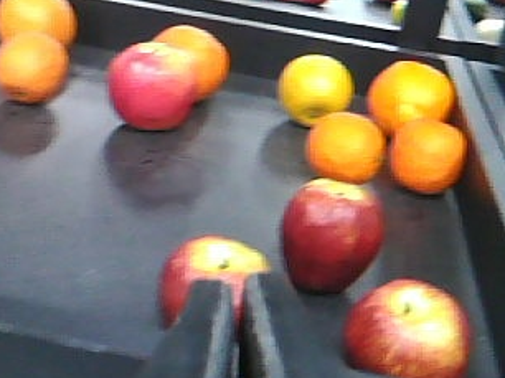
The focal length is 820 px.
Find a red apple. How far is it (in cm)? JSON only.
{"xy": [406, 327], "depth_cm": 47.9}
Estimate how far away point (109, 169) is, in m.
0.776
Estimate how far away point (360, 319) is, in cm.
49.7
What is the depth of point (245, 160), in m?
0.843
